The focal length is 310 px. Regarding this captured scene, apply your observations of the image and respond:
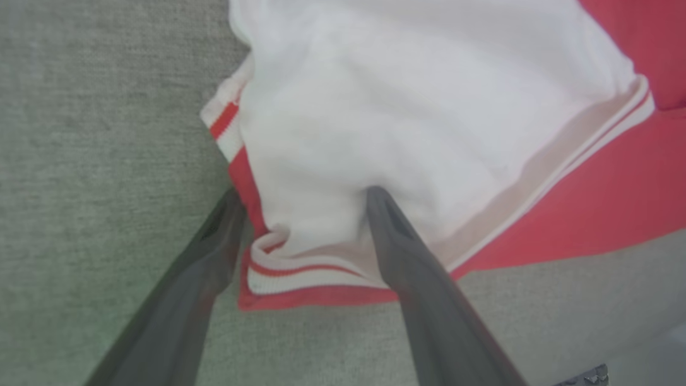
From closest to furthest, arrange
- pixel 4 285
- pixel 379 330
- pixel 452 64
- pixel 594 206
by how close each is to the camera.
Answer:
pixel 4 285
pixel 452 64
pixel 379 330
pixel 594 206

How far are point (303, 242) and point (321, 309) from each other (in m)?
0.03

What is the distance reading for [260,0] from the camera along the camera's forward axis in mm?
84

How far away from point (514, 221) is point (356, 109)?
0.08 metres

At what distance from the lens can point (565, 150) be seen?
0.444ft

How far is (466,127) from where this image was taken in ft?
0.39

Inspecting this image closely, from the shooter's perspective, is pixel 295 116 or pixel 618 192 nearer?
pixel 295 116

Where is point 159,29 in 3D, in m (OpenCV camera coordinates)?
(-0.051, -0.046, 0.079)

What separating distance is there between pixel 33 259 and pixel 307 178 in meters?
0.08

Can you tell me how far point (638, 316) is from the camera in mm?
212

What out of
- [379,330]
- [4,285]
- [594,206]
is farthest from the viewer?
[594,206]

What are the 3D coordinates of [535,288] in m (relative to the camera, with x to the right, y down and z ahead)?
(0.097, 0.048, 0.165)

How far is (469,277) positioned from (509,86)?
8.3 cm

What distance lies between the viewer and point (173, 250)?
0.09 m

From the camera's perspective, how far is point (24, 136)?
72mm

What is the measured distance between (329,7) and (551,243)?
0.493ft

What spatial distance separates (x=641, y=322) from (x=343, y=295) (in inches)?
8.97

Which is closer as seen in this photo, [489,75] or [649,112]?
[489,75]

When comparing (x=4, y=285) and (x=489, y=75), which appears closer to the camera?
(x=4, y=285)

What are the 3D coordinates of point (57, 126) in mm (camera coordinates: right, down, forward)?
(-77, -18, 74)

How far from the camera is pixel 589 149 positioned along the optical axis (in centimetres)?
13.8

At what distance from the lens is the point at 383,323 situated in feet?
0.44

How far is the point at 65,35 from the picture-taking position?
0.07 meters
